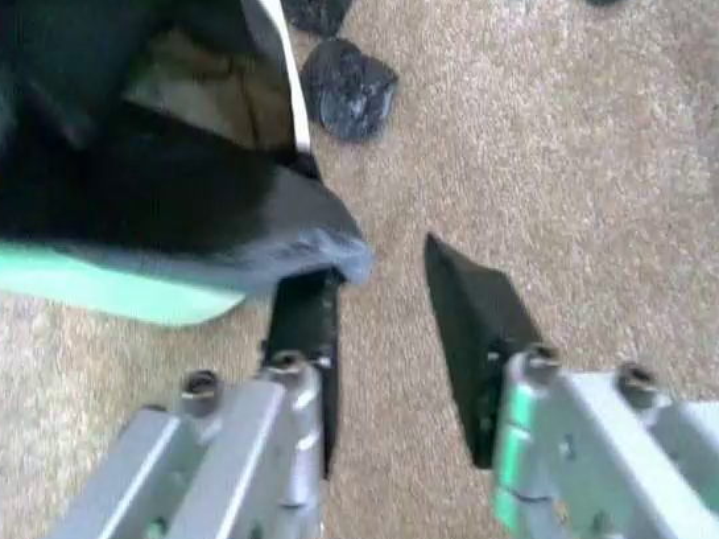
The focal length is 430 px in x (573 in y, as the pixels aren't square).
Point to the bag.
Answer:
[116, 182]

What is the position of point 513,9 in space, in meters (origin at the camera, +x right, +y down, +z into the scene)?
(0.125, -0.158, 0.355)

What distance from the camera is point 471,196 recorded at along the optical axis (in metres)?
0.327

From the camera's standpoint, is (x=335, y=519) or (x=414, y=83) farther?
(x=414, y=83)

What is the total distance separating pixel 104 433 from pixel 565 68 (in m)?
0.421

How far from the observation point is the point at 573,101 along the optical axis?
0.333 meters

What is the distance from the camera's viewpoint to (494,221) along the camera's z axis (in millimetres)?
321

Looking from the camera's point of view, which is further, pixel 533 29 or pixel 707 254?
pixel 533 29

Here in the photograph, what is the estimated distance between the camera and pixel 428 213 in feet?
1.078

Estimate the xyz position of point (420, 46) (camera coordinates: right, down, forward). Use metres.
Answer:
(0.050, -0.139, 0.359)

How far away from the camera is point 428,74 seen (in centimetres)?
35.3

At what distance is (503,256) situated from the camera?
31.5 centimetres

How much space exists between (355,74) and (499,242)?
0.154m

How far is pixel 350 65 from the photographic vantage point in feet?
1.174

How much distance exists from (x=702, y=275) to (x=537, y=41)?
0.561 feet

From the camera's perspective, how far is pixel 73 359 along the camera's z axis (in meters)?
0.347

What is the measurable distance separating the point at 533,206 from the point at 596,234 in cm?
4.4
